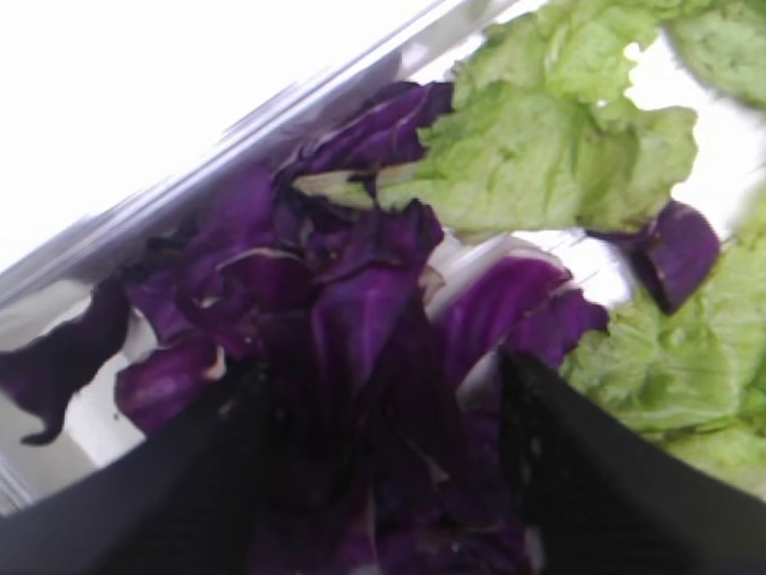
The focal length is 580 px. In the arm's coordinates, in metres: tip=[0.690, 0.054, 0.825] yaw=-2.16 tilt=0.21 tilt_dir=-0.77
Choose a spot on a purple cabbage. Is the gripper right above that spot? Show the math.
Purple cabbage: at (360, 289)
Where the gripper would land: (389, 395)
Offset right in the picture ≈ -0.006 m
Offset up in the picture ≈ 0.023 m
Picture right, in the arm's axes = (cos(yaw), sin(yaw)) = (cos(-2.16), sin(-2.16)) = (-0.556, -0.831)
Picture up, in the arm's axes = (-sin(yaw), cos(yaw)) = (0.831, -0.556)
Move = offset right × picture right + offset up × picture up = -0.006 × (-0.556, -0.831) + 0.023 × (0.831, -0.556) = (0.022, -0.008) m
New position = tip + move = (0.690, 0.054) + (0.022, -0.008) = (0.712, 0.046) m
Length of the move = √(0.022² + (-0.008)²) = 0.023 m
Lined up (within 0.02 m)? 0.023 ≥ 0.02, so no
